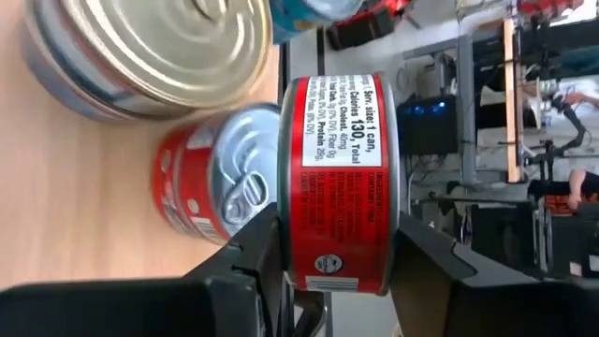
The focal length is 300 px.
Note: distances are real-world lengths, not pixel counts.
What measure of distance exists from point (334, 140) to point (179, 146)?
11.4 cm

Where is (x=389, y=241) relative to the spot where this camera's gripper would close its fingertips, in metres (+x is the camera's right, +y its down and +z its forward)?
(0.015, 0.002, -0.025)

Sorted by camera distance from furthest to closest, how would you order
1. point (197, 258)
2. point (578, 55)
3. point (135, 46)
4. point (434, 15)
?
point (434, 15) > point (578, 55) > point (197, 258) > point (135, 46)

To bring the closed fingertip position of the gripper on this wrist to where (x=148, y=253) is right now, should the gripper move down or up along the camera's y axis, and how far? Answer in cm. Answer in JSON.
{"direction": "down", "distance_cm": 3.5}

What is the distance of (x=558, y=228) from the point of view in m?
2.21

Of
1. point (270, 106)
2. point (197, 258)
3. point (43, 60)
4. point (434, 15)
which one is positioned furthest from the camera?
point (434, 15)

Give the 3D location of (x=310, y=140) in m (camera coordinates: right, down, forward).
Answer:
(0.004, -0.008, 0.088)

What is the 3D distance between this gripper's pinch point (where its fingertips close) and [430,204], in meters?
3.00

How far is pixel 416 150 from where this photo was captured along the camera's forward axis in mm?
2509

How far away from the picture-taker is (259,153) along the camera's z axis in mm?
176

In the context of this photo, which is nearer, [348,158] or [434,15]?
[348,158]

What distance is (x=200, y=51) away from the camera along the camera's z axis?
0.432 ft

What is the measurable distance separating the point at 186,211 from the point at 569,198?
9.392 feet

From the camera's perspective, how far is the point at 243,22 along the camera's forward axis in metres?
0.15

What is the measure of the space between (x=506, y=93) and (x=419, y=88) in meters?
0.76

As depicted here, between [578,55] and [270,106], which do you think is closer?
[270,106]

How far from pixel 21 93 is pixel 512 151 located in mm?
2725

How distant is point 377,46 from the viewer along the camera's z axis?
2334 mm

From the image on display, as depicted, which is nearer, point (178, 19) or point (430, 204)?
point (178, 19)

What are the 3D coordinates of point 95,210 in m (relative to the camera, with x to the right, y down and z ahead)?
(-0.112, 0.024, 0.168)

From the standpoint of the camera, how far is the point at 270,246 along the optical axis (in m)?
0.08

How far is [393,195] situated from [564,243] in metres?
2.88

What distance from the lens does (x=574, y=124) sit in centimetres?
237.7

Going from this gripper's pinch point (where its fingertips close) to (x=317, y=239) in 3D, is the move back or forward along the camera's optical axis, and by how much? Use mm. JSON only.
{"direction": "back", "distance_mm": 22}

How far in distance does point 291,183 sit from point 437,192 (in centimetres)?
307.0

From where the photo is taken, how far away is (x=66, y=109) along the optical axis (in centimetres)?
15.9

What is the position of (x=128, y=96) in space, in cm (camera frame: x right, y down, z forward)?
(-7.2, -3.0, 12.9)
